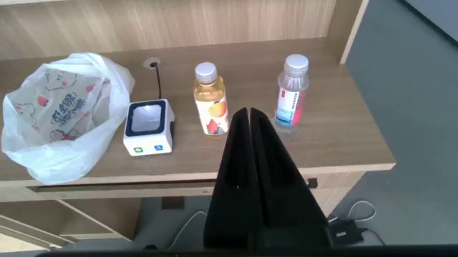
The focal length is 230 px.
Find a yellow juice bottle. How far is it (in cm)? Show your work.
Pixel: (209, 99)
Edges: (195, 100), (225, 96)
Span in pixels = √((225 - 195)² + (100 - 96)²) = 30 px
Actual span ≈ 6.0 cm
Distance from the camera = focal length · actual span / span in pixels = 230 · 6.0 / 30 = 46.0 cm
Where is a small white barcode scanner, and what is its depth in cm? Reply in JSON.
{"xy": [148, 127], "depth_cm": 50.4}
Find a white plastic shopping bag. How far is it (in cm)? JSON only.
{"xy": [61, 121], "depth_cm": 59.3}
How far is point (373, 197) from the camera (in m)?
1.249
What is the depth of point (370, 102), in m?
1.600
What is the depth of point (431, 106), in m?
1.549
